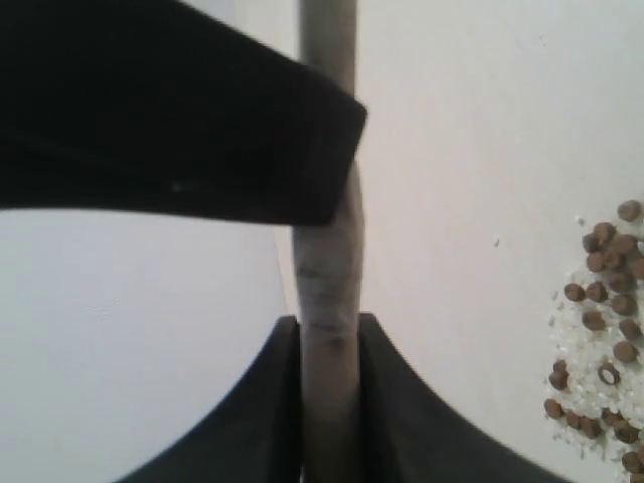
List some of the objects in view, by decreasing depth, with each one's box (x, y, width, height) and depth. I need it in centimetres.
- brown pellet: [543, 398, 22, 21], 20.7 cm
- brown pellet: [548, 371, 21, 19], 20.5 cm
- brown pellet: [564, 284, 22, 18], 19.8 cm
- brown pellet: [566, 412, 15, 18], 19.8 cm
- brown pellet: [582, 310, 24, 21], 19.1 cm
- brown pellet: [581, 418, 21, 22], 18.9 cm
- brown pellet: [586, 282, 22, 21], 18.9 cm
- brown pellet: [587, 252, 18, 21], 18.9 cm
- brown pellet: [593, 222, 23, 26], 18.6 cm
- brown pellet: [598, 362, 23, 23], 18.5 cm
- brown pellet: [603, 251, 23, 19], 18.3 cm
- brown pellet: [611, 295, 26, 21], 18.2 cm
- brown pellet: [608, 273, 28, 21], 18.1 cm
- brown pellet: [613, 341, 25, 22], 18.0 cm
- brown pellet: [619, 319, 23, 22], 17.9 cm
- brown pellet: [614, 421, 25, 23], 17.9 cm
- brown pellet: [610, 234, 28, 22], 17.9 cm
- brown pellet: [617, 200, 25, 22], 17.8 cm

